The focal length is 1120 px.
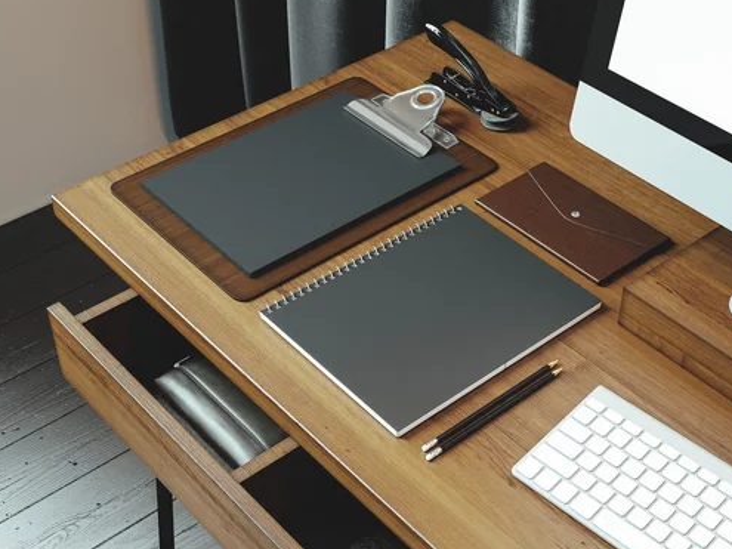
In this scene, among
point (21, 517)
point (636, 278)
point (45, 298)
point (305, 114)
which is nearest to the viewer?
point (636, 278)

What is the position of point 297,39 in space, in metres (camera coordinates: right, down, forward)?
(-0.11, -0.39, 1.85)

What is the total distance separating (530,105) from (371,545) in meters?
0.52

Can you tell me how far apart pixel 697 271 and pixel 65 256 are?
133 centimetres

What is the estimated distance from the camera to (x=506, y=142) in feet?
3.98

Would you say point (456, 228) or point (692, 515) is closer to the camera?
point (692, 515)

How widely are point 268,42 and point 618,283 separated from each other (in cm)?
112

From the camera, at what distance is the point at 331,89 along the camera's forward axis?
1279 mm

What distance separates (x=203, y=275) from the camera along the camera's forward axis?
3.44ft

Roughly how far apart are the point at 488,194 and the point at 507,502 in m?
0.38

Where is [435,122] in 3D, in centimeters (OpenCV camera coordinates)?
(8, -17, 122)

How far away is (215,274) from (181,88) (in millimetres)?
1150

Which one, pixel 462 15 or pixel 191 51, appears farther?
pixel 191 51

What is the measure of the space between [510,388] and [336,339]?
16cm

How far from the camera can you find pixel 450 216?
111cm

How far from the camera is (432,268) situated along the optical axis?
1.04m

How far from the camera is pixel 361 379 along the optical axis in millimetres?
939

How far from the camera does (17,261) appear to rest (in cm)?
202

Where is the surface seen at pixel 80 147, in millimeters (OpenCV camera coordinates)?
(-539, -240, 2128)

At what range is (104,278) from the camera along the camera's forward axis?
6.51ft

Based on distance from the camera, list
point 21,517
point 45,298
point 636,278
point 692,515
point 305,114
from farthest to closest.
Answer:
point 45,298, point 21,517, point 305,114, point 636,278, point 692,515

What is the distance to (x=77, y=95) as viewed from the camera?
2066mm
